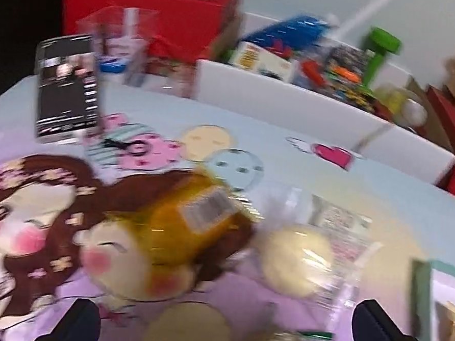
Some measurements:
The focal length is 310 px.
(1) If the phone at x=65, y=60 were moved to the other side of the small round cake at x=295, y=254, which way would it travel in the picture, left or right?
Solution: Right.
(2) Taking x as the pixel column, increasing rightward, which object would argmin over x return: the phone at x=65, y=60 or the small round cake at x=295, y=254?
Solution: The phone.
(3) If the small round cake at x=295, y=254 and the phone at x=65, y=60 were slid sideways until both sat on one line of sight from the camera, which would block the view of the other, the small round cake at x=295, y=254 or the phone at x=65, y=60?
Solution: The small round cake.
(4) Suppose a cable pulls the phone at x=65, y=60 and the small round cake at x=295, y=254 toward the lens at the same speed. Does the small round cake at x=295, y=254 arrive first?
Solution: Yes.
(5) If a banner gradually covered the image from the top down, which of the phone at x=65, y=60 or the small round cake at x=295, y=254 would be hidden first?
Solution: The phone.
